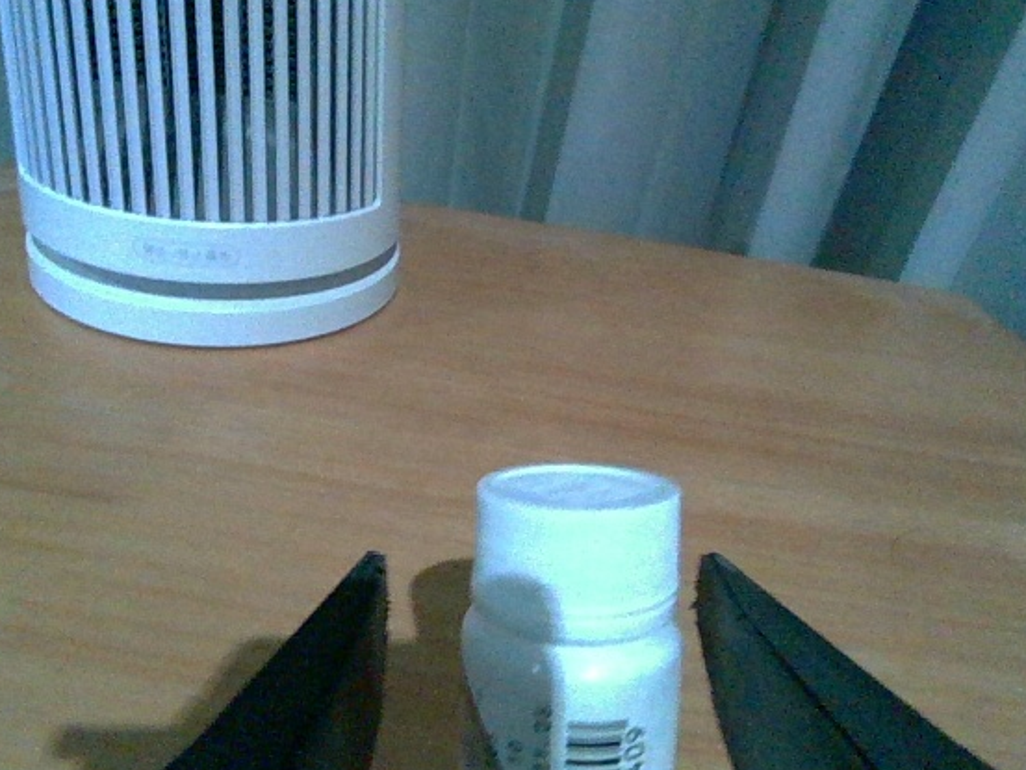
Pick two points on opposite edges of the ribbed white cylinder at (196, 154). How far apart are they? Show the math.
Actual size ≈ 11.4 cm
Edges: (15, 154), (396, 154)
Size in pixels = 396 − 15 = 381 px
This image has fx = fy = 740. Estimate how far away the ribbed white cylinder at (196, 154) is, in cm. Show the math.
Distance = focal length × actual size ÷ size in pixels = 740 × 11.4 ÷ 381 = 22.1 cm
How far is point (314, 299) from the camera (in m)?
0.235
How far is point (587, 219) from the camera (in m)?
0.477
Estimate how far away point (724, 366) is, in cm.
26.7
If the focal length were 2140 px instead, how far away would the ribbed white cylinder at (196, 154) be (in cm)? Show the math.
Distance = focal length × actual size ÷ size in pixels = 2140 × 11.4 ÷ 381 = 64.0 cm
